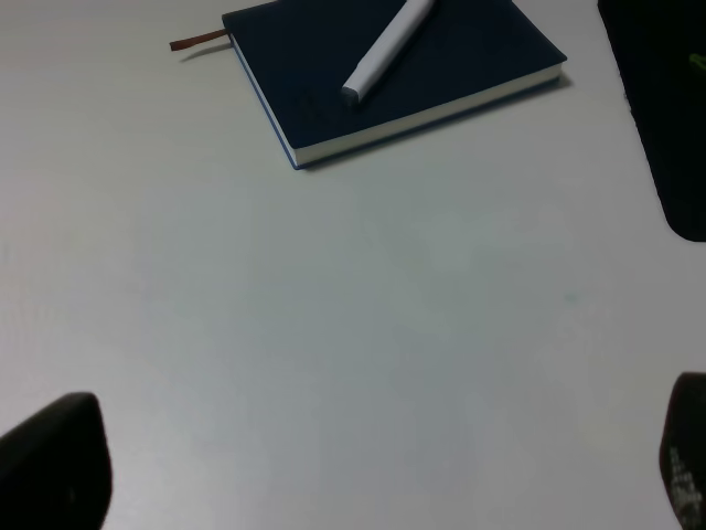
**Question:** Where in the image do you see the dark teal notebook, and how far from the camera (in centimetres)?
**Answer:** x=462, y=55, 49.7 centimeters

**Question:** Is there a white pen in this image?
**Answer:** yes

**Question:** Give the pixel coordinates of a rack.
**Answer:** I can't answer that: there isn't a rack in the photo.

